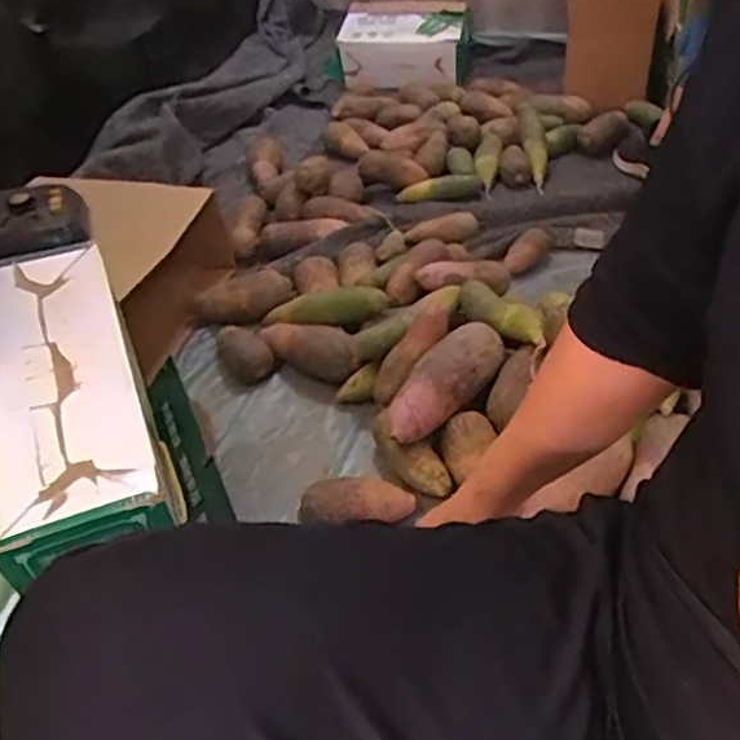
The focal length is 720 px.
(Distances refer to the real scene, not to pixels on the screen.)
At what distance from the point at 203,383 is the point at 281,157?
757 mm

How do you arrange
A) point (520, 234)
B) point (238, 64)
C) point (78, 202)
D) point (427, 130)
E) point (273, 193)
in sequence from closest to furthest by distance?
point (78, 202) → point (520, 234) → point (273, 193) → point (427, 130) → point (238, 64)

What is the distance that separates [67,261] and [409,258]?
533mm

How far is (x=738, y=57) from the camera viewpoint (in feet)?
0.766

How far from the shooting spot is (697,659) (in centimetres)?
28.5

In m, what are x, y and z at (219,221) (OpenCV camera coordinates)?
(-0.279, -0.275, 1.336)

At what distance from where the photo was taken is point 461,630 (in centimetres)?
34.0

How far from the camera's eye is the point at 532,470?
1.721ft

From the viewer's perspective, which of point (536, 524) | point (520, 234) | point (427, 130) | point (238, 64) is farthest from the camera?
point (238, 64)

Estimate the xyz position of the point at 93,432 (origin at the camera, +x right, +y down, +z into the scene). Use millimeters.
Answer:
(-240, 54, 640)

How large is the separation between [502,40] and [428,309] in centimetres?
143.0

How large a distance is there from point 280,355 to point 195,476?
0.295 meters

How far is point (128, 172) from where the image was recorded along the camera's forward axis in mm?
1464

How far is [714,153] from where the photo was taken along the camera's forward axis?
0.823ft

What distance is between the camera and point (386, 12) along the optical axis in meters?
2.073

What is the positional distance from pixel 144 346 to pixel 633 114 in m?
1.372

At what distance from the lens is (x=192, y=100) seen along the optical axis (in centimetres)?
176.4

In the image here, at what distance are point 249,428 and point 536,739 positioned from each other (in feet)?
2.500

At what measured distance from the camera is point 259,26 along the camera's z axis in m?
2.096

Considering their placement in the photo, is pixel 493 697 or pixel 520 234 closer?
pixel 493 697

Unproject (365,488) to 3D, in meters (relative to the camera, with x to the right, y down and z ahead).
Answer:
(-0.005, 0.140, 0.863)

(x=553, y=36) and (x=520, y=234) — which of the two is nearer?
(x=520, y=234)

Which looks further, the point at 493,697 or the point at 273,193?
the point at 273,193
